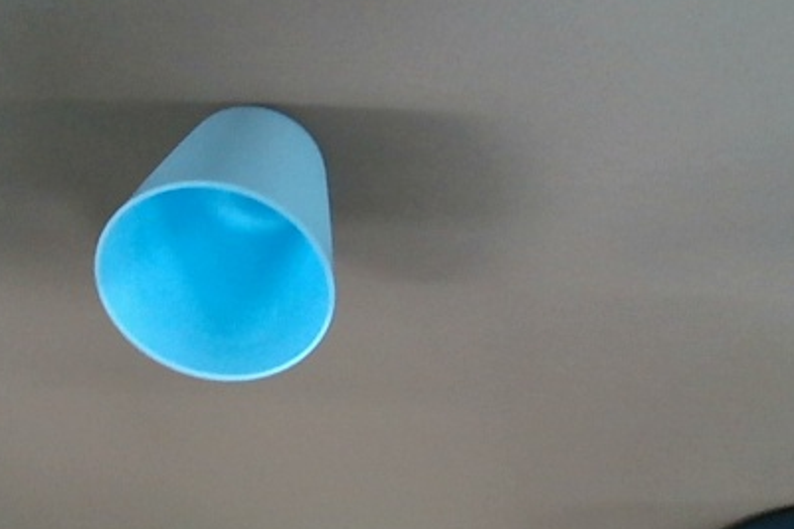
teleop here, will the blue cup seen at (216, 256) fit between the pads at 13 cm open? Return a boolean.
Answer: True
